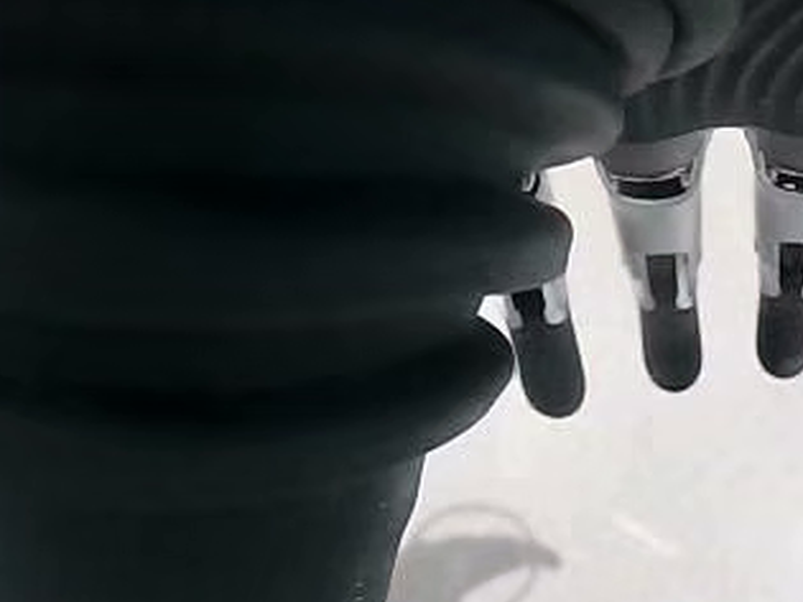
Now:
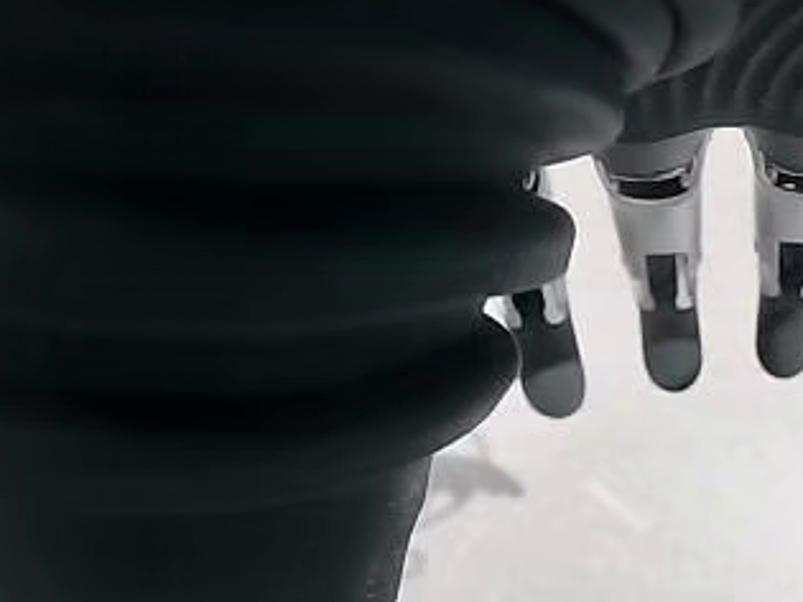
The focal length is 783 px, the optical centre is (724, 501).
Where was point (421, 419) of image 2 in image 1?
on the gripper
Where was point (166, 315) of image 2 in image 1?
on the gripper
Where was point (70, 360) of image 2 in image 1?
on the gripper
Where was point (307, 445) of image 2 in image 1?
on the gripper
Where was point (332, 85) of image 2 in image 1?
on the gripper
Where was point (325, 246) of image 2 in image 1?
on the gripper
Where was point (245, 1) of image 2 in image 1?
on the gripper
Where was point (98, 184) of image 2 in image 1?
on the gripper
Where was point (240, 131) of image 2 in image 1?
on the gripper
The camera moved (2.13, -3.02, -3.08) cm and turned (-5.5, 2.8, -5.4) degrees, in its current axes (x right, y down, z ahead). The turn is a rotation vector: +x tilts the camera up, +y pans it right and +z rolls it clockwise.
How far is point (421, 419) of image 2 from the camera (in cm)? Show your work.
Match in image 1: it moves with the camera, so can't triangulate
Depth by eye: about 6.5 cm
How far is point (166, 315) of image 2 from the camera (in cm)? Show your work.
Match in image 1: it moves with the camera, so can't triangulate
Depth by eye: about 4.9 cm
